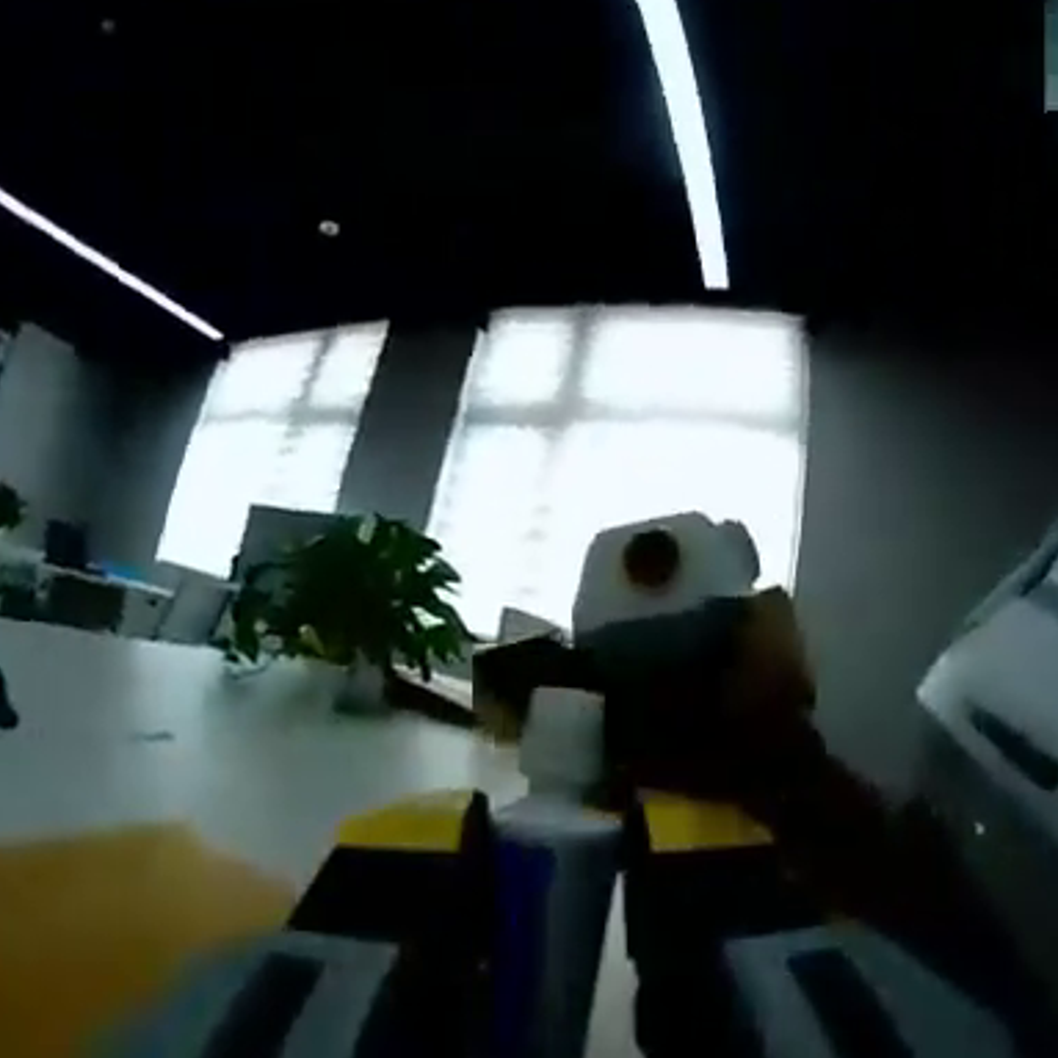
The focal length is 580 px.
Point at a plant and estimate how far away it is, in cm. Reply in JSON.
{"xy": [352, 595], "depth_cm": 99.4}
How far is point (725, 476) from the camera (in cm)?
273.2
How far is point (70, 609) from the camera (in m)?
2.184
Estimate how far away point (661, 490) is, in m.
2.822
